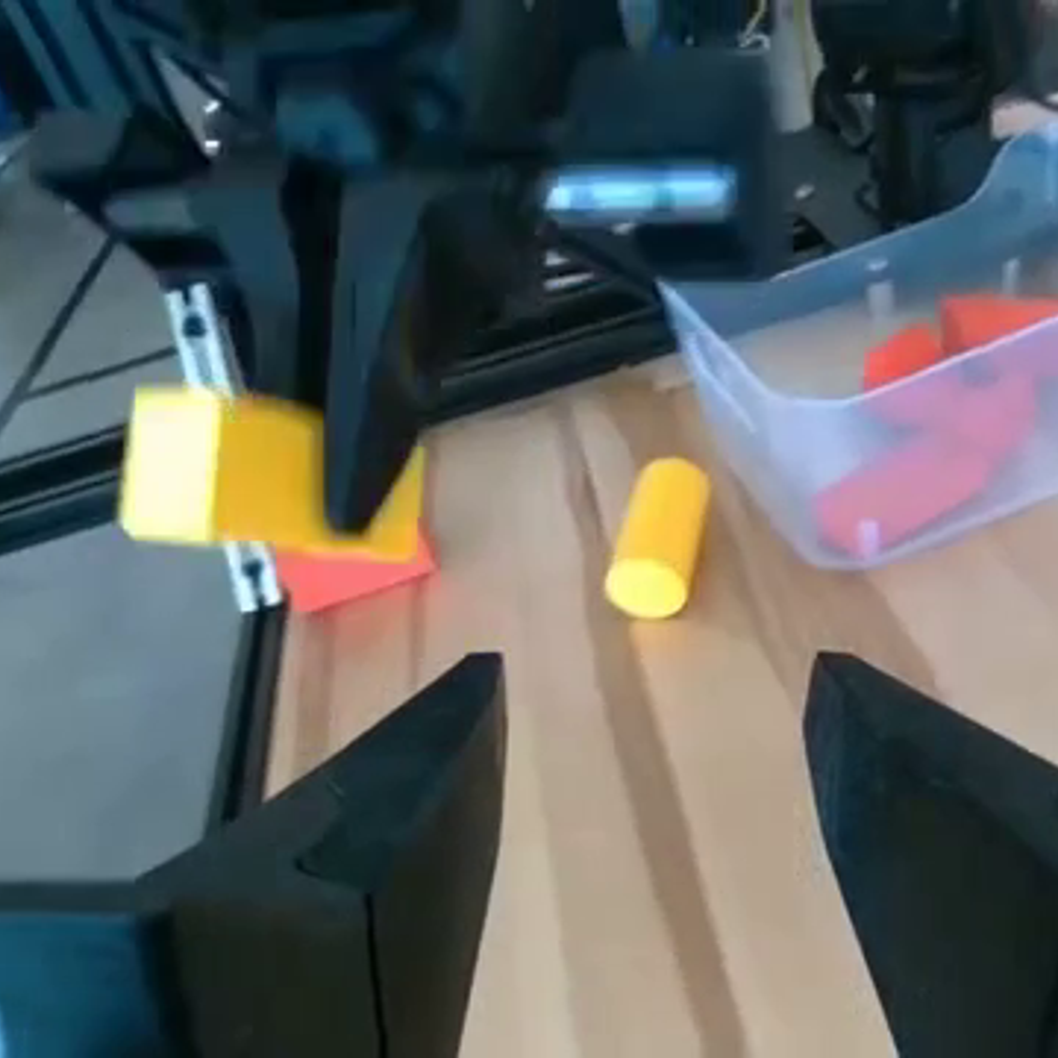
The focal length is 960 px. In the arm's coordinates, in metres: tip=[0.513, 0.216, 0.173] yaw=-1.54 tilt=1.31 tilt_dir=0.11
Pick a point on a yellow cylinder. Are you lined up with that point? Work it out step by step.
Yellow cylinder: at (659, 539)
Spot straight below the gripper: below the picture
Error right in the picture ≈ -0.017 m
Error up in the picture ≈ 0.209 m
Picture right, in the arm's axes = (cos(yaw), sin(yaw)) = (cos(-1.54), sin(-1.54)) = (0.031, -1.000)
Picture up, in the arm's axes = (-sin(yaw), cos(yaw)) = (1.000, 0.031)
Move = error right · picture right + error up · picture up = -0.017 · (0.031, -1.000) + 0.209 · (1.000, 0.031) = (0.208, 0.023) m
Goal = tip + move = (0.513, 0.216) + (0.208, 0.023) = (0.721, 0.239) m
Length of the move = √(0.208² + 0.023²) = 0.209 m
Lined up (within 0.02 m)? 0.209 ≥ 0.02, so no
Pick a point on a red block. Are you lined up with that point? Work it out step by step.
Red block: at (327, 583)
Spot straight below the gripper: below the picture
Error right in the picture ≈ -0.158 m
Error up in the picture ≈ 0.234 m
Picture right, in the arm's axes = (cos(yaw), sin(yaw)) = (cos(-1.54), sin(-1.54)) = (0.031, -1.000)
Picture up, in the arm's axes = (-sin(yaw), cos(yaw)) = (1.000, 0.031)
Move = error right · picture right + error up · picture up = -0.158 · (0.031, -1.000) + 0.234 · (1.000, 0.031) = (0.229, 0.165) m
Goal = tip + move = (0.513, 0.216) + (0.229, 0.165) = (0.742, 0.381) m
Length of the move = √(0.229² + 0.165²) = 0.282 m
Lined up (within 0.02 m)? 0.282 ≥ 0.02, so no
